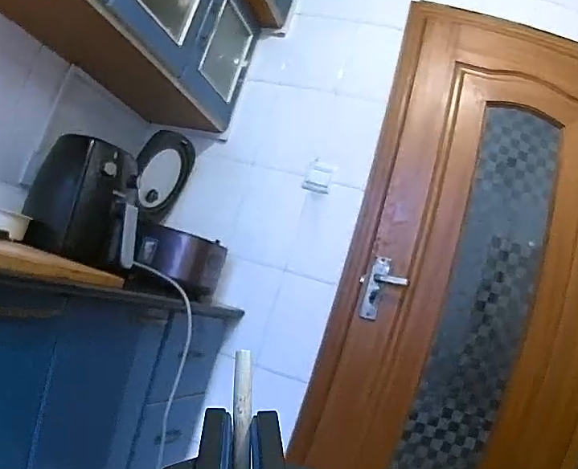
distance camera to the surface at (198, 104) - 140cm
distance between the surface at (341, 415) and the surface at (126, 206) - 82cm
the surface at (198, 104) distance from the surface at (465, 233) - 85cm
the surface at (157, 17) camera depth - 108cm
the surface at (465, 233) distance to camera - 138cm
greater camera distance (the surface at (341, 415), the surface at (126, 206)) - the surface at (341, 415)
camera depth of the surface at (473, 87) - 145cm
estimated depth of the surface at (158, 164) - 143cm
